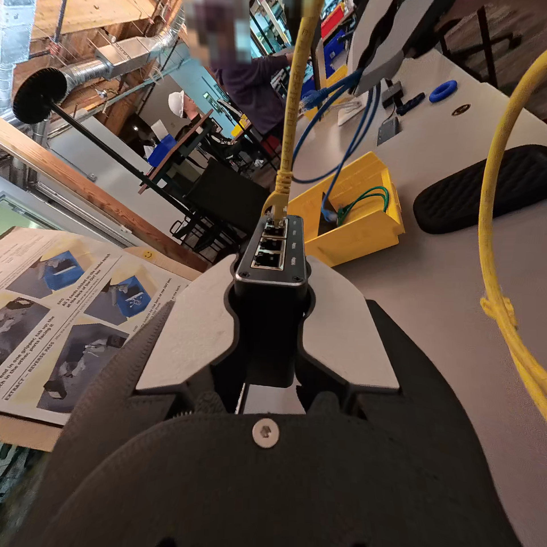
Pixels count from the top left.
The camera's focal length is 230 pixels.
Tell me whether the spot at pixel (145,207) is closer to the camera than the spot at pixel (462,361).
No
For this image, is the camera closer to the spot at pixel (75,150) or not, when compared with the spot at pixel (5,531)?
No
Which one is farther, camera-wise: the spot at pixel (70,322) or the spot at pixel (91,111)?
The spot at pixel (91,111)
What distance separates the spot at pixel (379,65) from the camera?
0.25m
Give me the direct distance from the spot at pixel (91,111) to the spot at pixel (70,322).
6.36m
